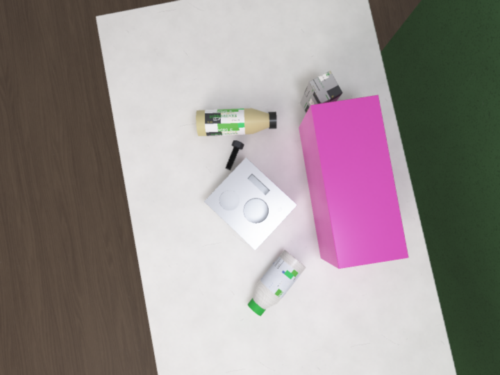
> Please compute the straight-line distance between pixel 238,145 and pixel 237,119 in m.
0.049
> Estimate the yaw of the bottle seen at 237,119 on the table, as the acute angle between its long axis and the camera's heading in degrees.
90
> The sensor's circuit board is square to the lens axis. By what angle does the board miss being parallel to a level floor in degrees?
5
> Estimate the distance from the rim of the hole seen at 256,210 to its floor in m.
0.028
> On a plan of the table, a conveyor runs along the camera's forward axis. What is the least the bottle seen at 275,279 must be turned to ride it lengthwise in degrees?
41
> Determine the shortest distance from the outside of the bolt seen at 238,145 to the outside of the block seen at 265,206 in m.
0.008
